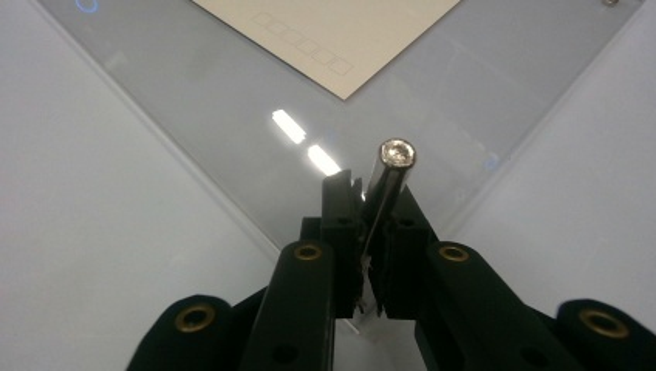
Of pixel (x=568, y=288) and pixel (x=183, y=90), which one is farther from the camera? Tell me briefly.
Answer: Pixel (x=183, y=90) is further away.
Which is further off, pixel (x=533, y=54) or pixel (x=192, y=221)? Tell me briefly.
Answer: Pixel (x=533, y=54), I'd say.
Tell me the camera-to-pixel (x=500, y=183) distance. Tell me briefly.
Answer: It's 13.4 centimeters away.
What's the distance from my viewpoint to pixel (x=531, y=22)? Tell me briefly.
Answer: Pixel (x=531, y=22) sits about 18.7 centimeters away.
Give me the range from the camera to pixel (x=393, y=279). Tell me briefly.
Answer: 7.7 centimeters from the camera.
